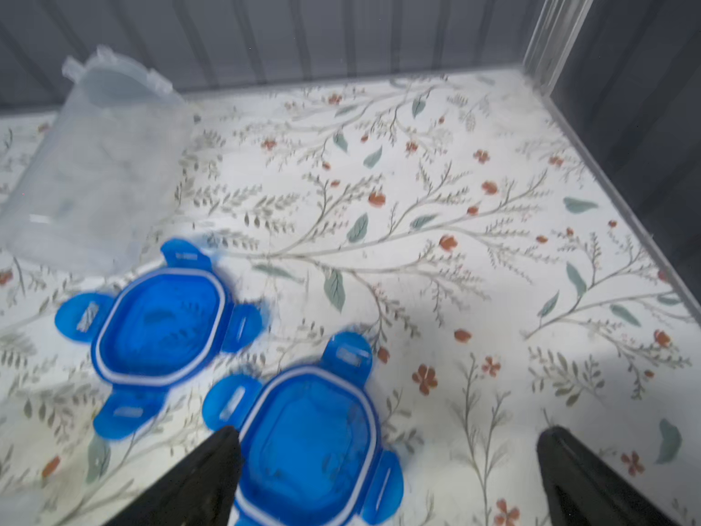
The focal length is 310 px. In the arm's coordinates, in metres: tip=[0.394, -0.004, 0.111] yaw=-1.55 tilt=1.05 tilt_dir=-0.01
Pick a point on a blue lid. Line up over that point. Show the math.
Blue lid: at (319, 470)
Going straight down, the gripper lands at: (388, 464)
Offset right in the picture ≈ -0.040 m
Offset up in the picture ≈ -0.003 m
Picture right, in the arm's axes = (cos(yaw), sin(yaw)) = (cos(-1.55), sin(-1.55)) = (0.021, -1.000)
Picture up, in the arm's axes = (-sin(yaw), cos(yaw)) = (1.000, 0.021)
Move = offset right × picture right + offset up × picture up = -0.040 × (0.021, -1.000) + (-0.003) × (1.000, 0.021) = (-0.004, 0.040) m
New position = tip + move = (0.394, -0.004) + (-0.004, 0.040) = (0.390, 0.036) m
Length of the move = √((-0.004)² + 0.040²) = 0.040 m
Lined up before the move (within 0.02 m)? 0.040 ≥ 0.02, so no
